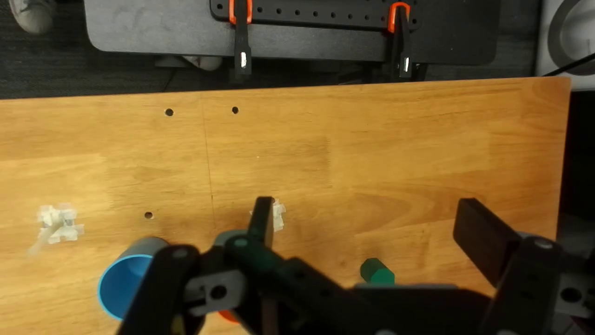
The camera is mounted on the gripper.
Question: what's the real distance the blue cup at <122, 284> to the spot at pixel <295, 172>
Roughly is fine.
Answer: 26 cm.

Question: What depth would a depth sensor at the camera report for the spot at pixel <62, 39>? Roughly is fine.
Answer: 99 cm.

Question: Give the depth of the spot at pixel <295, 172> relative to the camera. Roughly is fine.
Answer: 48 cm.

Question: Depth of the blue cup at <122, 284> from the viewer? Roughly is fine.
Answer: 41 cm.

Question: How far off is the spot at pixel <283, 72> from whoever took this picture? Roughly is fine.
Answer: 108 cm.

